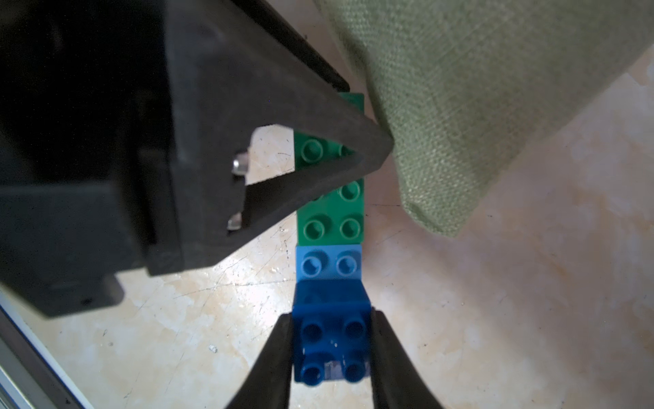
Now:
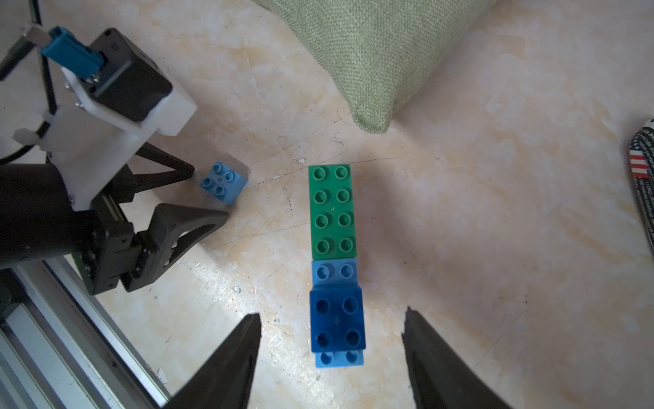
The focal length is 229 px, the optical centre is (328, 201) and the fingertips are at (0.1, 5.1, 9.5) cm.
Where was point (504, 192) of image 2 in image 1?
[567, 273]
